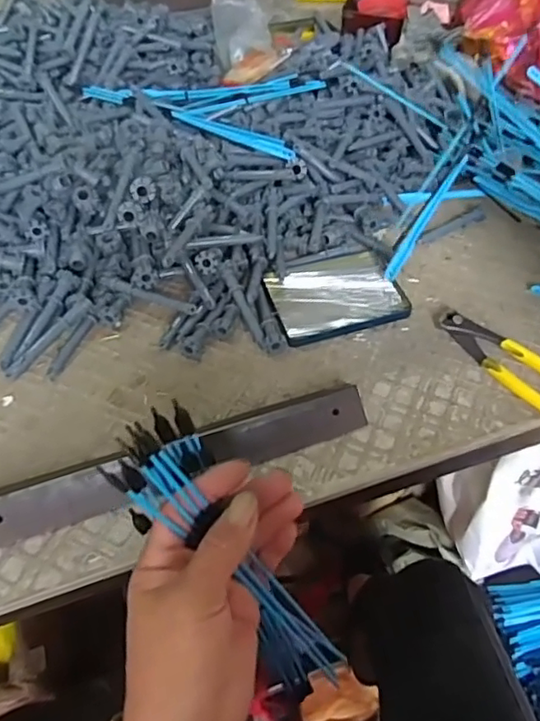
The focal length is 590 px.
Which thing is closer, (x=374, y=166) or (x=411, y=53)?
(x=374, y=166)

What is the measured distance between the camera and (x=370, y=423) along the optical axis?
491 millimetres

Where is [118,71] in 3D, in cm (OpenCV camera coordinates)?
(-18.7, -36.1, 75.2)

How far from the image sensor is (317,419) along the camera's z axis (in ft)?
1.573

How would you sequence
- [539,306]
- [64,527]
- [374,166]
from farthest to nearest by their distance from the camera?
[374,166]
[539,306]
[64,527]

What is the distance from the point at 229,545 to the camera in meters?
0.302

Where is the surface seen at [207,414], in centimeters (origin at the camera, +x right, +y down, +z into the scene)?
(-5.1, 4.5, 50.3)

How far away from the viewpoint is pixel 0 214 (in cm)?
60.3

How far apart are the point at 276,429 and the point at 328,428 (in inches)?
1.73

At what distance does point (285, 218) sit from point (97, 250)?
0.195 meters

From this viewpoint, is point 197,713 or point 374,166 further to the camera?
point 374,166

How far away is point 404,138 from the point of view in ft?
2.307

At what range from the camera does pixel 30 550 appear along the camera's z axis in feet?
1.433

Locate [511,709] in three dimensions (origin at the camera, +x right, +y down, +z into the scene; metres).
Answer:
(0.206, 0.296, 0.490)

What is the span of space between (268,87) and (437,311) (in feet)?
1.166

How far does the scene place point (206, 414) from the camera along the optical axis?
1.647ft

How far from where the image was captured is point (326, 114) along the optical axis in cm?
70.8

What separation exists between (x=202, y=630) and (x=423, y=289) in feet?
1.367

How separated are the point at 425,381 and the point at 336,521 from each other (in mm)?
618

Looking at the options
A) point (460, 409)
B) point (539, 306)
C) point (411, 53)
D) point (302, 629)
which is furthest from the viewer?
point (411, 53)

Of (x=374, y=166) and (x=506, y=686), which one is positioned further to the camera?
(x=374, y=166)

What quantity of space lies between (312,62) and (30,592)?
2.153ft

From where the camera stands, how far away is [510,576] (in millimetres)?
939
